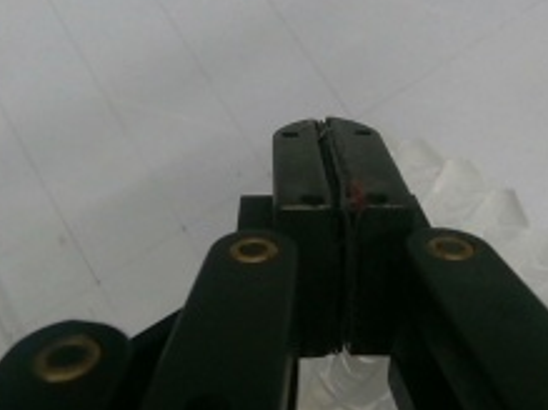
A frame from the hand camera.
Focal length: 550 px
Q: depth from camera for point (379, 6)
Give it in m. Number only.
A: 0.171
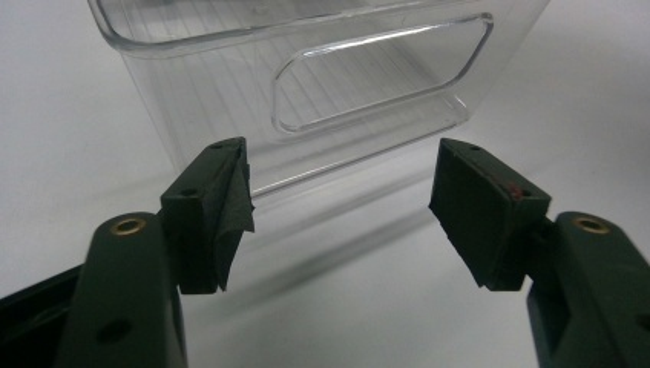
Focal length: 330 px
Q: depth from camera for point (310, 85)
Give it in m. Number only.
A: 0.187
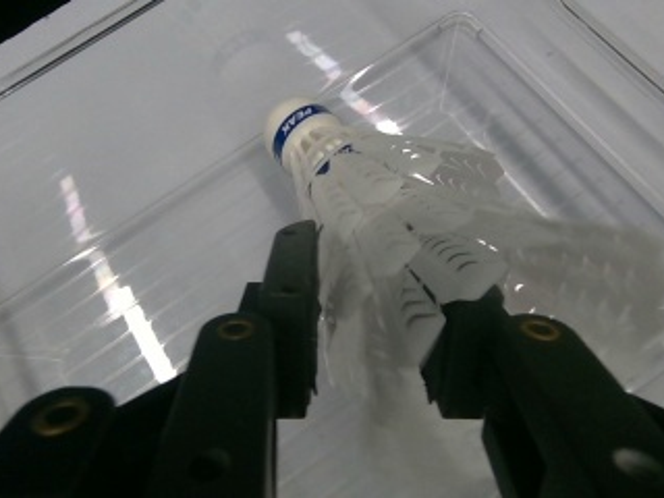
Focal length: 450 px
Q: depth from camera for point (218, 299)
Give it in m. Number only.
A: 0.167
